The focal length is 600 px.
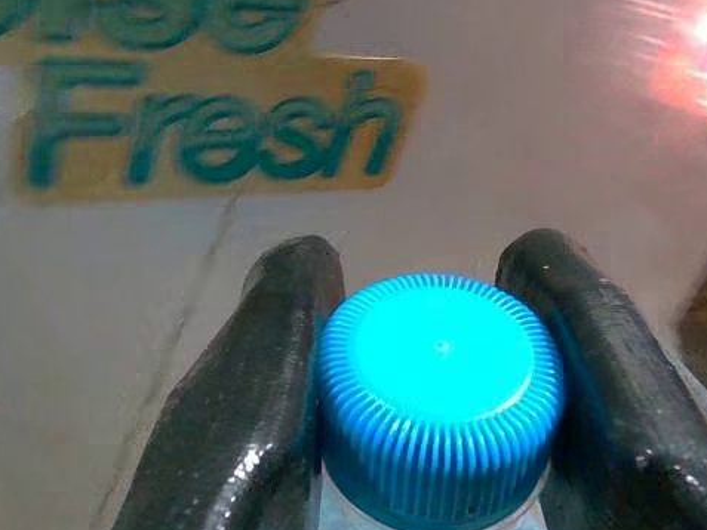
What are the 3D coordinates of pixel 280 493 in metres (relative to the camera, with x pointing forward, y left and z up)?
(0.060, 0.007, -0.022)

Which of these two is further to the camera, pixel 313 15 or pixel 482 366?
pixel 313 15

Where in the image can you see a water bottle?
(436, 397)

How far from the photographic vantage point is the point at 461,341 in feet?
0.242

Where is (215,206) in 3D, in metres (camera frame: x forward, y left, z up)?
(0.225, 0.052, 0.022)

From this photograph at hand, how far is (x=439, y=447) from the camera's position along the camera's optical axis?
64 mm

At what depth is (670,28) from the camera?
229 millimetres

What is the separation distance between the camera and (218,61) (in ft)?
0.629

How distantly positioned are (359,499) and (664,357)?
0.038 meters

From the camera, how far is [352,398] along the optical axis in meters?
0.069

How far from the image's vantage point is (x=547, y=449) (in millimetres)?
69

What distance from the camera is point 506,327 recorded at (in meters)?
0.075

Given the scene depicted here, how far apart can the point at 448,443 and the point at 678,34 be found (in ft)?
0.772

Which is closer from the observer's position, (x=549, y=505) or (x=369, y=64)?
(x=549, y=505)

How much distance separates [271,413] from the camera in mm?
62

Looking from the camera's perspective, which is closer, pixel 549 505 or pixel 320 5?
pixel 549 505

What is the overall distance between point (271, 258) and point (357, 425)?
0.030 meters
